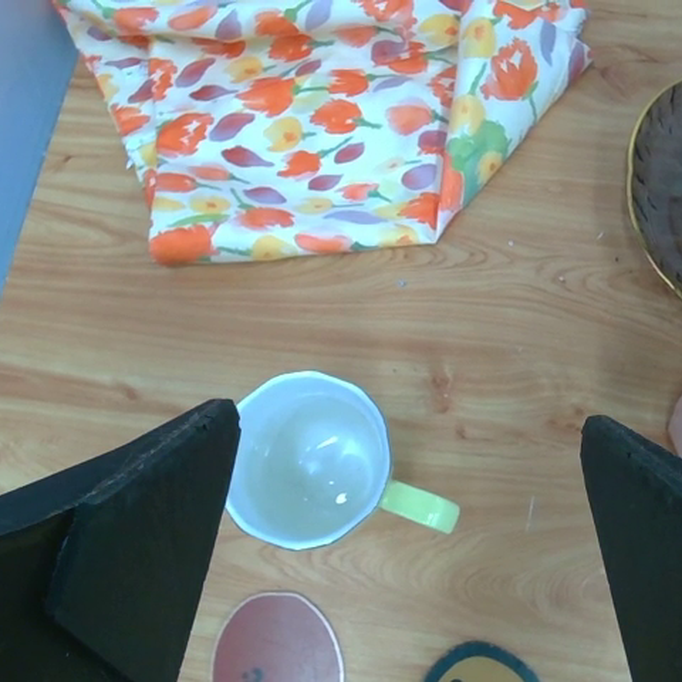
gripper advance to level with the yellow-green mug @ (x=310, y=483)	99 millimeters
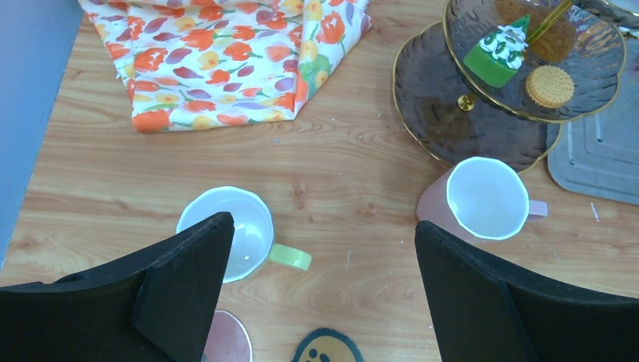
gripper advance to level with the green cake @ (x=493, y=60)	212 millimeters
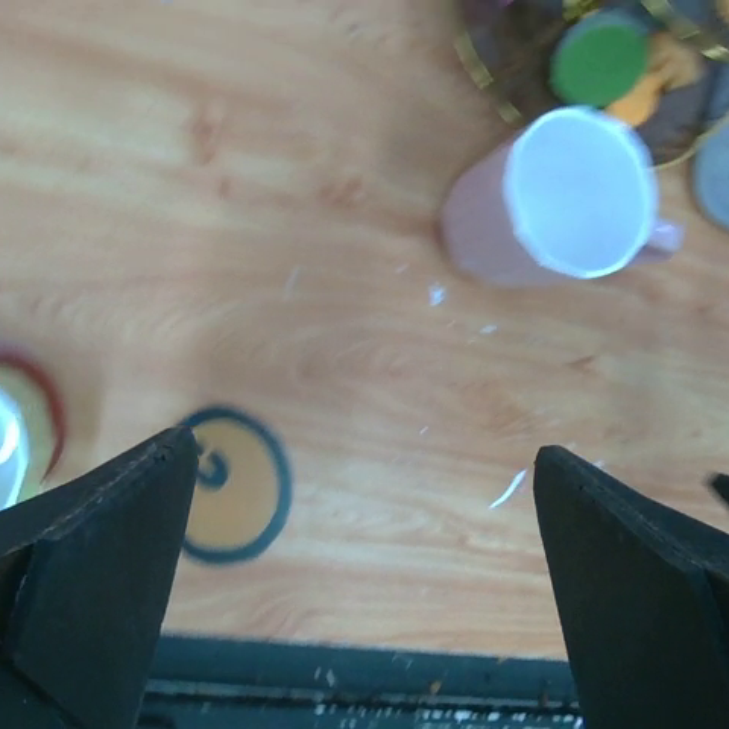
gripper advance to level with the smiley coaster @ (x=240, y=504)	104 millimeters
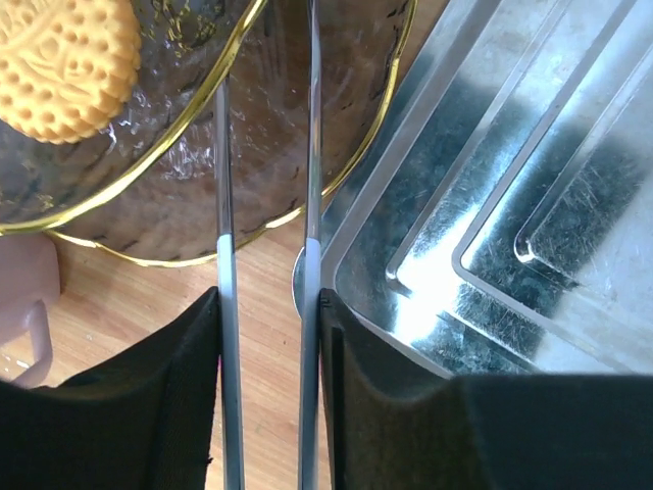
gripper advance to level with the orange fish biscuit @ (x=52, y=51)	25 millimeters
